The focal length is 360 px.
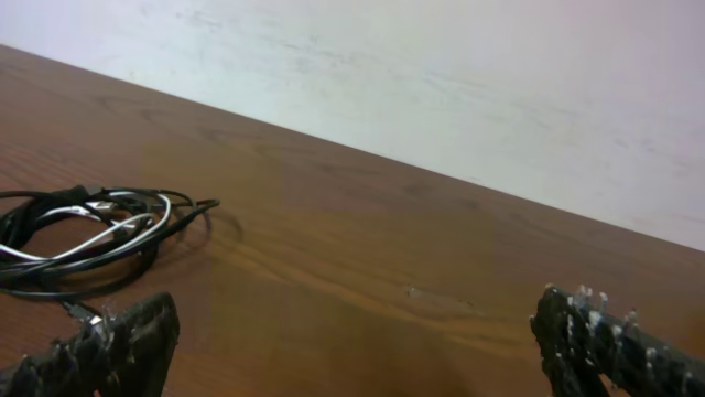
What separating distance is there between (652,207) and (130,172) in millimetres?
759

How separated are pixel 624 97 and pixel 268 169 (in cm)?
51.3

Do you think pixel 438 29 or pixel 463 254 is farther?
pixel 438 29

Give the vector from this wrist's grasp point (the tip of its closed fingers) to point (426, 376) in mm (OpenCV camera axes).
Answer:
(61, 105, 182)

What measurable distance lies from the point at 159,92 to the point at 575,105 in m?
0.706

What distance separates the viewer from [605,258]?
48.5cm

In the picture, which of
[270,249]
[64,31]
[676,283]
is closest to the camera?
[270,249]

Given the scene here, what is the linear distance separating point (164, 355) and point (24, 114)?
0.597m

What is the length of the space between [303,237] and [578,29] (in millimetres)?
457

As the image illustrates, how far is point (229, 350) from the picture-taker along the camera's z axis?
263 millimetres

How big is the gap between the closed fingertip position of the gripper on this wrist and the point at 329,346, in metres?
0.206

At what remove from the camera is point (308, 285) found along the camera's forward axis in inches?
13.17

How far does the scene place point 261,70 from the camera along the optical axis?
60.6 cm

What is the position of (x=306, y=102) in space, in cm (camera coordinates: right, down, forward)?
(-7.3, -16.2, 61.4)

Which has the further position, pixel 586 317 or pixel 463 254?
pixel 463 254

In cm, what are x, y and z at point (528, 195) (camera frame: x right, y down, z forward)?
(30.1, -0.2, 59.9)

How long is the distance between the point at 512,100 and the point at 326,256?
1.238 ft

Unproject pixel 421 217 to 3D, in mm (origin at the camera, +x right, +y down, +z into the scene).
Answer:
(96, 28, 476)

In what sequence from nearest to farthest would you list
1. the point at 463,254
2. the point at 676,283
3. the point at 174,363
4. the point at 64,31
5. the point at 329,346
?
the point at 174,363, the point at 329,346, the point at 463,254, the point at 676,283, the point at 64,31

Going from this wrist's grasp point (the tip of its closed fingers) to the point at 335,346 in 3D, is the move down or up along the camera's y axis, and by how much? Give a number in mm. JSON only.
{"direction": "down", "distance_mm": 84}

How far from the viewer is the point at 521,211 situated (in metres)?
0.554

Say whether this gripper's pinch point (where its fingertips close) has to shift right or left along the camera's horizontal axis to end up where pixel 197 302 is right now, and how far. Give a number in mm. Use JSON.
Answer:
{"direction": "left", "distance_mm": 124}

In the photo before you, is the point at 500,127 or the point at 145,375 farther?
the point at 500,127

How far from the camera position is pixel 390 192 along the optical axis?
0.519 meters

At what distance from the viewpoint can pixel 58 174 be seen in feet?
1.300

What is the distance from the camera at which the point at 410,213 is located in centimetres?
48.1

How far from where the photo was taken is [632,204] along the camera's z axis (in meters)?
0.568
